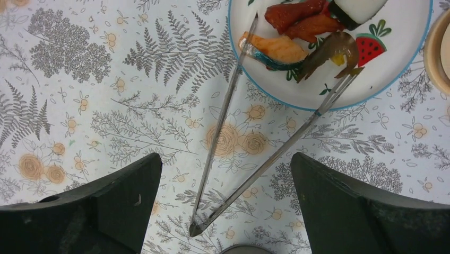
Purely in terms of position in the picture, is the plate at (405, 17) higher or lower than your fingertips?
Higher.
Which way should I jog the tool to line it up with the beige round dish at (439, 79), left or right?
Right.
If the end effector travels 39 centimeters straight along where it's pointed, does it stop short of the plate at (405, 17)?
Nope.
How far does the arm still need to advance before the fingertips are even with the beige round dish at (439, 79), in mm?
117 millimeters.
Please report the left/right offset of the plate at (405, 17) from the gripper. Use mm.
Right: 189 millimeters.
